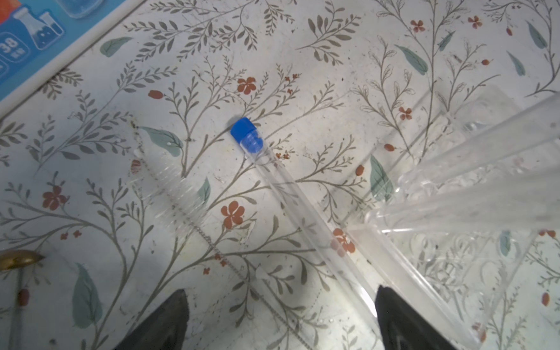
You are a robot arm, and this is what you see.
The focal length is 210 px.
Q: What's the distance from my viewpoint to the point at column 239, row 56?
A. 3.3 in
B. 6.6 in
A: B
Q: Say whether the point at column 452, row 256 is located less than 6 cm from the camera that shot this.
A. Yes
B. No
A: B
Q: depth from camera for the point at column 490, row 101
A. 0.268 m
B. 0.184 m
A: B
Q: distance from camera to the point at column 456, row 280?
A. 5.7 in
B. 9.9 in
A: A
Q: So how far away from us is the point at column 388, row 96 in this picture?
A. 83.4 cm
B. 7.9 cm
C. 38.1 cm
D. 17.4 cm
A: D
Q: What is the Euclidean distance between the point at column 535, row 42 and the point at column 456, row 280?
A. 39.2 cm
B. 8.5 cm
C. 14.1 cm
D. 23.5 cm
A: D
